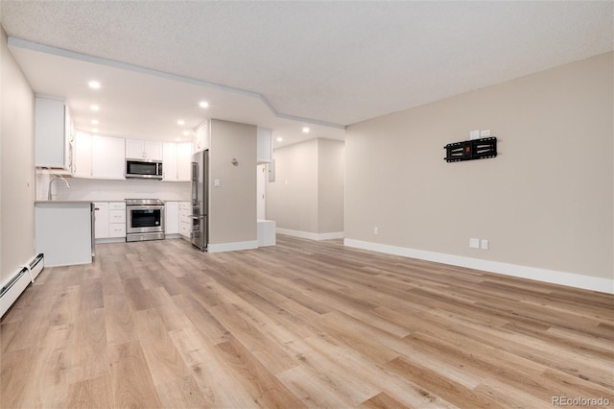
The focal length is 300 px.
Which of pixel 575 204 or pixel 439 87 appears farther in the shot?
pixel 439 87

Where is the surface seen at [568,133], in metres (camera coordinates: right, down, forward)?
(2.83, -0.76, 3.27)

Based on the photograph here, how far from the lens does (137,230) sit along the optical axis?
21.6ft

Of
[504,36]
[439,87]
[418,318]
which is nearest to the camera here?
[418,318]

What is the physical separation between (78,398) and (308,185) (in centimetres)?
608

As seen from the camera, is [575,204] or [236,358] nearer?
[236,358]

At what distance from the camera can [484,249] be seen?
3955 mm

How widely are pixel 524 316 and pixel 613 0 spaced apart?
2461mm

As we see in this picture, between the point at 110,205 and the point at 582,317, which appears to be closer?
the point at 582,317

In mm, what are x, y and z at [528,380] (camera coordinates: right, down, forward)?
(1111, 885, 1517)

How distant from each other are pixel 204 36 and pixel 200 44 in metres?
0.18

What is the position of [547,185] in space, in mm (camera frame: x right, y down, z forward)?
(2717, -212, 3412)

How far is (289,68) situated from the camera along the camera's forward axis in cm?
342

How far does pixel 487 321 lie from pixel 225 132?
4.74m

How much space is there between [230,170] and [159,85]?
1.99 meters

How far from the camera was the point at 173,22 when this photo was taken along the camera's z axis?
2.53m

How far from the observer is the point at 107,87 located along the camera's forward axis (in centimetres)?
378

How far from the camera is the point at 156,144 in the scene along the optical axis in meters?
7.05

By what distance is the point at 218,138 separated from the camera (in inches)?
210

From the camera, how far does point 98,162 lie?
21.1 feet

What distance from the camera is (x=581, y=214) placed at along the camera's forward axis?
10.4ft

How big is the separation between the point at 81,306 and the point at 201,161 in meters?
3.21

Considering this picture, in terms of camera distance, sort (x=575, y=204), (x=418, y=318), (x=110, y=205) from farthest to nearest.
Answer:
(x=110, y=205) > (x=575, y=204) > (x=418, y=318)
